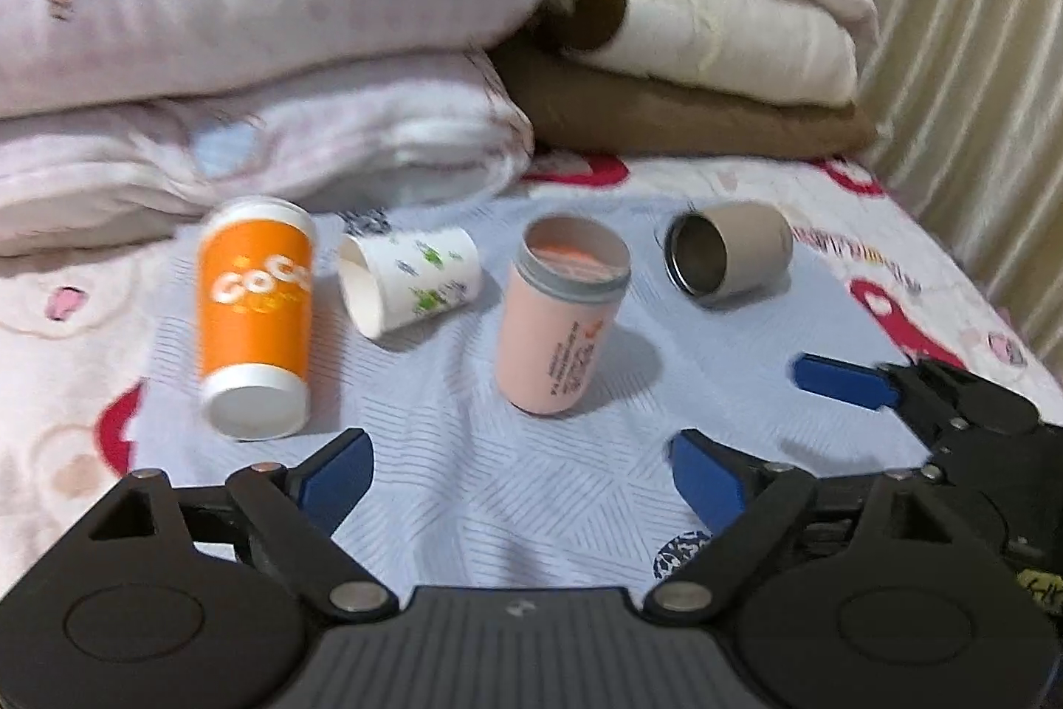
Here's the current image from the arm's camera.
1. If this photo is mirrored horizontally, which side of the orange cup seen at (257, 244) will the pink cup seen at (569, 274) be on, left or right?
left
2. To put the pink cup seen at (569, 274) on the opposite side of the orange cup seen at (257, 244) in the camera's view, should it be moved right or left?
left
